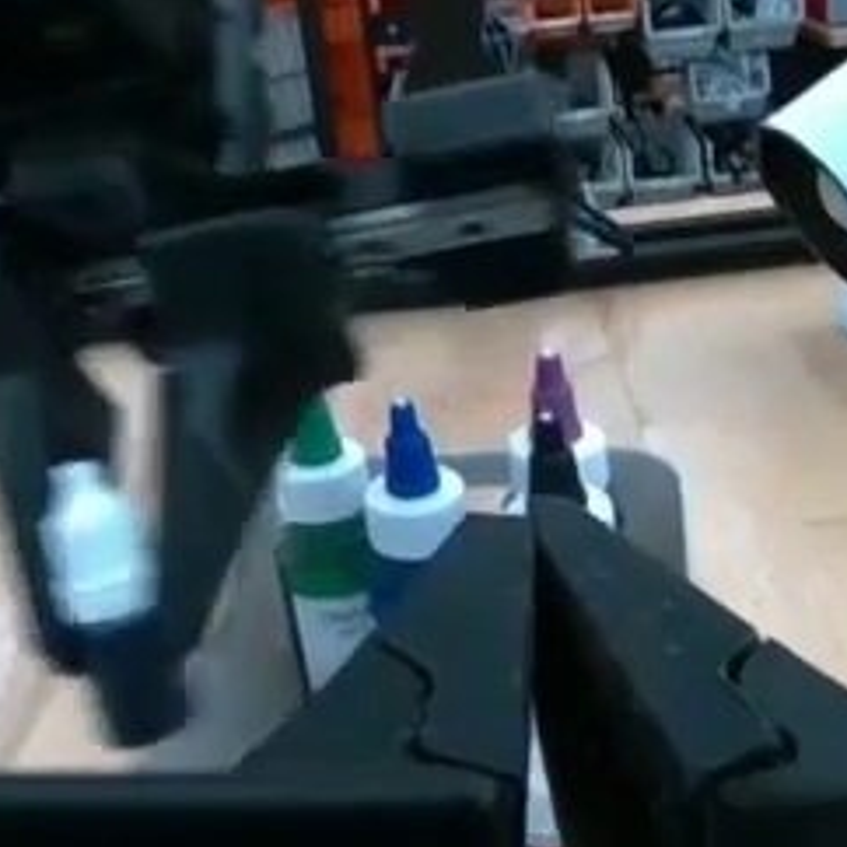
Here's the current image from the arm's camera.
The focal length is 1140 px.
(1) gripper aperture needed for the white cap near 96,530? [centimeters] Leave out the unit.
Solution: 1.6
